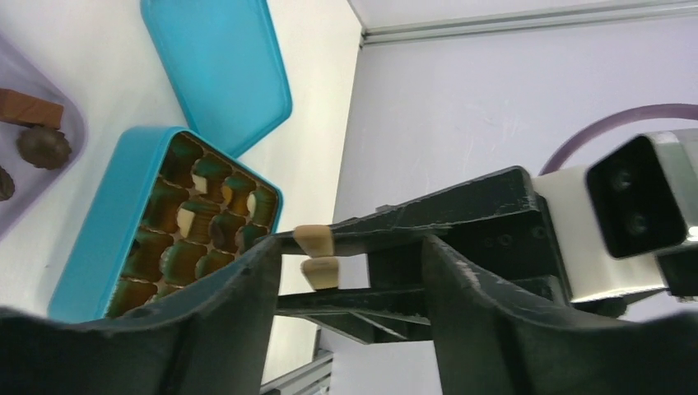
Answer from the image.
Query: Suppose a bug flipped the camera feed horizontally. Would the mid-brown bar at (27, 110) then show up to the right or left of the teal lid at (214, 36)?
Result: Right
Query: Sweeping upward from the bottom border of the picture, would the mid-brown bar at (27, 110) be reached after the teal lid at (214, 36)?
Result: No
Query: In the camera's view, which way would the mid-brown bar at (27, 110) need to slide to line up with the teal lid at (214, 36): right or left?
Result: Right
Query: Is it false that the mid-brown bar at (27, 110) is closer to the camera than the teal lid at (214, 36)?
Result: No
Query: Taking image rows numbered from the bottom, is the row of the teal lid at (214, 36) minus the row of the mid-brown bar at (27, 110) positive or negative?
Result: Positive
Query: Is it true that the part of the lilac tray at (22, 78) is anywhere but the left half of the image?
Result: No
